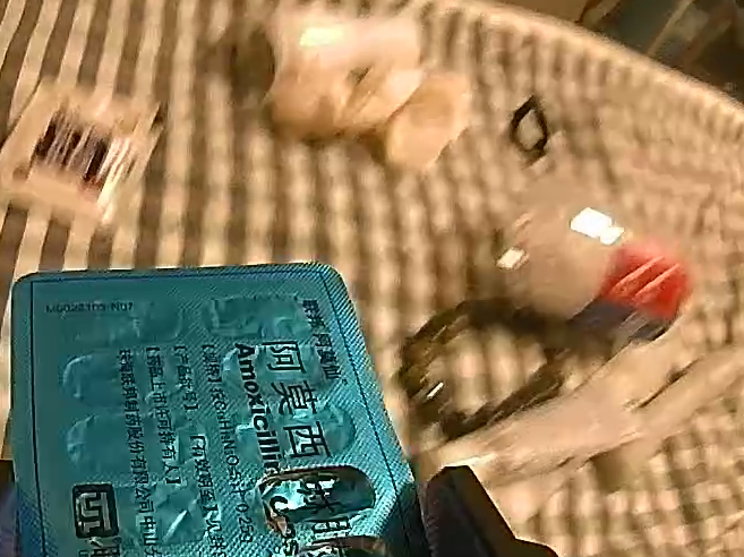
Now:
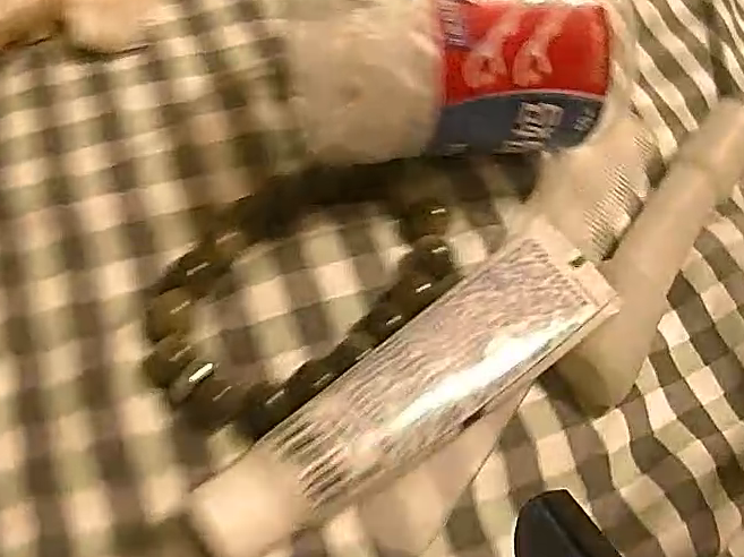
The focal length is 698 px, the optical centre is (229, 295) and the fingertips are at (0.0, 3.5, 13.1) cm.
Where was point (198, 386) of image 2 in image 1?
[431, 399]
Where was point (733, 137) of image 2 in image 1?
[725, 369]
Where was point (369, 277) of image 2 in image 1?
[522, 373]
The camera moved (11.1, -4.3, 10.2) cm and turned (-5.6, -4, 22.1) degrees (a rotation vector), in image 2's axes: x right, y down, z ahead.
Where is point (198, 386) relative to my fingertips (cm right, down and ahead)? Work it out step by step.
Same point in image 1: (431, 399)
Lens distortion: small
Without the rotation = (431, 399) rotated by (5.6, 4, -22.1) degrees = (495, 239)
Parallax in x = 495 - 198 = 297 px
Pixels from centre = 495 - 229 = 266 px
Depth = (focal length * move right - pixels from centre * move ahead) / parallax = (698 * 11.1 - 266 * 10.2) / 297 = (7747.8 - 2713.2) / 297 = 5034.6 / 297 = 17.0 cm
Right of the camera = (x - centre x) * depth / focal length = (198 - 229) * 17.0 / 698 = -0.8 cm
Down from the camera = (y - centre y) * depth / focal length = (386 - 295) * 17.0 / 698 = 2.2 cm
Offset = (right, down, depth) - fingertips = (-0.8, 2.2, 17.0) - (0.0, 3.5, 13.1) = (-0.8, -1.3, 3.9) cm
Would closing now pinch that exact spot? no
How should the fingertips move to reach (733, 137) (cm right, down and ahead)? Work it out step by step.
Same point in image 1: (725, 369)
Lens distortion: too large to triangulate
Estimated depth: about 18.6 cm
Right of the camera: about 17.0 cm
Down from the camera: about -5.3 cm
Offset = (right, down, depth) - fingertips = (17.0, -5.3, 18.6) - (0.0, 3.5, 13.1) = (17.0, -8.8, 5.5) cm
Would closing now pinch that exact spot? no
